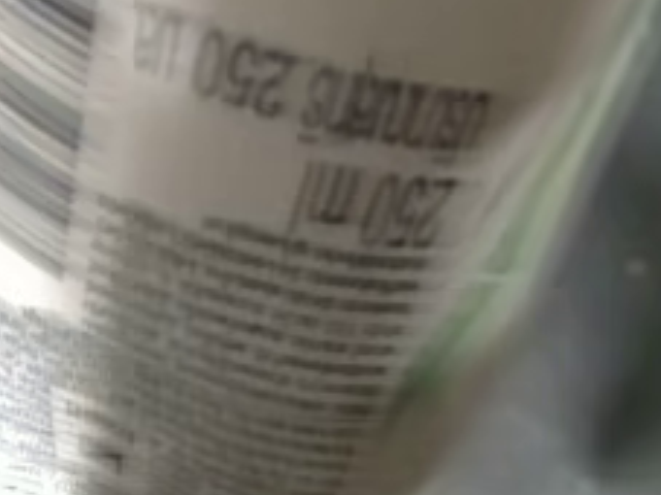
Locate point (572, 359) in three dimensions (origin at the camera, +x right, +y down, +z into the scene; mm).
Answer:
(27, 13, 108)

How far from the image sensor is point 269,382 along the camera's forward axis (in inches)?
3.28

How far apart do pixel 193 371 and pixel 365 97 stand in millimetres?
29

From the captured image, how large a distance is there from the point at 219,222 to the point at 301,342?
1.3 cm

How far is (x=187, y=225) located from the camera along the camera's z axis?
77mm

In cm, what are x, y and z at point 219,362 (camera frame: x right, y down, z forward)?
(-1.0, 1.0, 8.3)

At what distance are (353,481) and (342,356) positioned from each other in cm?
1.4

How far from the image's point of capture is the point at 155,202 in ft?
0.252

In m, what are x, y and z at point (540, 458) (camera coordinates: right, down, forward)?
(0.025, 0.025, 0.113)

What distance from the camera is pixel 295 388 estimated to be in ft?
0.274

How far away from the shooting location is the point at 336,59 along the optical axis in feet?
0.235

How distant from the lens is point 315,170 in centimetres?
7.5

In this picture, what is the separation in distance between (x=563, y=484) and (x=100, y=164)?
2.73 inches

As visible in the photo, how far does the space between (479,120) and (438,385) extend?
2.6cm

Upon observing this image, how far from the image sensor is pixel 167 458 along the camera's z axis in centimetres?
8.7

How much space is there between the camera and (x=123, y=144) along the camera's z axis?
7.5 centimetres

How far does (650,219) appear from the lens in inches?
3.94
